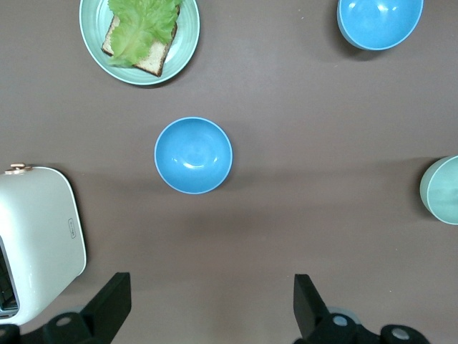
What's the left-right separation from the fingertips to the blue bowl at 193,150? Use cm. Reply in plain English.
Compared with the fingertips, the blue bowl at 193,150 sits off to the side by 6.0 centimeters to the left.
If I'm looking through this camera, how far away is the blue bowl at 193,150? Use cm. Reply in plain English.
Relative to the camera, the blue bowl at 193,150 sits at a depth of 51.4 centimeters.
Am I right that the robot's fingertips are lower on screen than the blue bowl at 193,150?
Yes.
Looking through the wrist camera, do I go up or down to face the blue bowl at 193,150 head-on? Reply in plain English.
To point right at the blue bowl at 193,150, the image-frame shift for the gripper is up.
